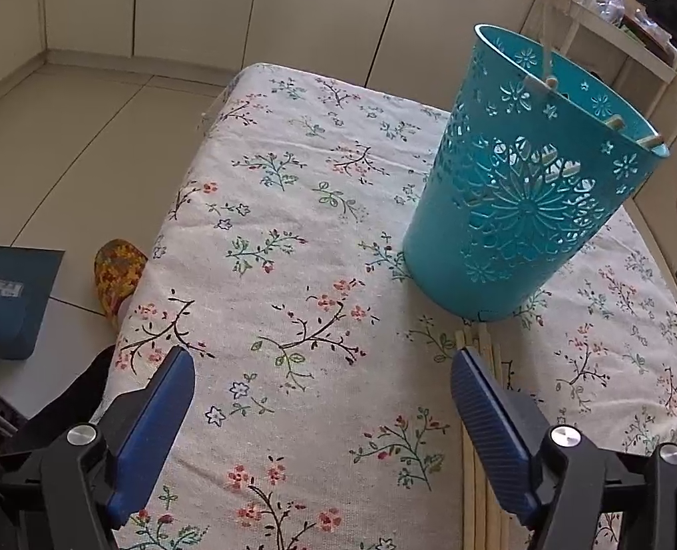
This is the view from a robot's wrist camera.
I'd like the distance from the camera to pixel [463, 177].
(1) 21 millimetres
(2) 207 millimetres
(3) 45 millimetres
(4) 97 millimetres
(2) 207 millimetres
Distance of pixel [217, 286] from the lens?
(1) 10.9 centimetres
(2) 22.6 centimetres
(2) 22.6 centimetres
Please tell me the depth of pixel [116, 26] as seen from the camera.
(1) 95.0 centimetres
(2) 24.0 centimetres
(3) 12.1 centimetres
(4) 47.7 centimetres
(1) 95.0 centimetres
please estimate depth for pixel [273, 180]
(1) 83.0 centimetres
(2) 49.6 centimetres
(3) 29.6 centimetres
(3) 29.6 centimetres
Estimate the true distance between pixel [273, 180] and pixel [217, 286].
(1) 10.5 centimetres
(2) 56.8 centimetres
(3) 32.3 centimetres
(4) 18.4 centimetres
(1) 10.5 centimetres
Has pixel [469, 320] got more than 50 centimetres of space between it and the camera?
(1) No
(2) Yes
(1) No
